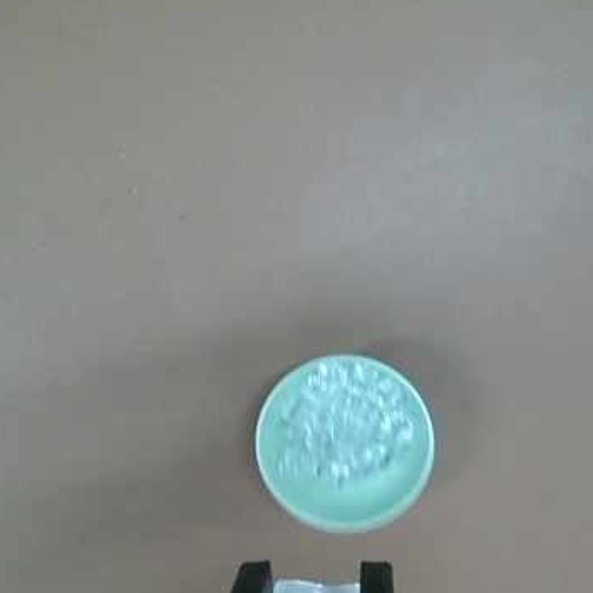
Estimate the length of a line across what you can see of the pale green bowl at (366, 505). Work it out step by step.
True size ≈ 13.7 cm
Opposite edges: (257, 443), (433, 443)
Apparent size = 433 - 257 = 176 px
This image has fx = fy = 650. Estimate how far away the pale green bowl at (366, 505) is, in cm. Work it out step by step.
Distance = focal length · true size / apparent size = 650 · 13.7 / 176 = 50.6 cm
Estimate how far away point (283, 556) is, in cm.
56.0
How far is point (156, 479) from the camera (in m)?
0.549
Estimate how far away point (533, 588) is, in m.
0.565
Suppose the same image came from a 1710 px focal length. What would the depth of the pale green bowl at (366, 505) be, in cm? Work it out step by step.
Distance = focal length · true size / apparent size = 1710 · 13.7 / 176 = 133.1 cm
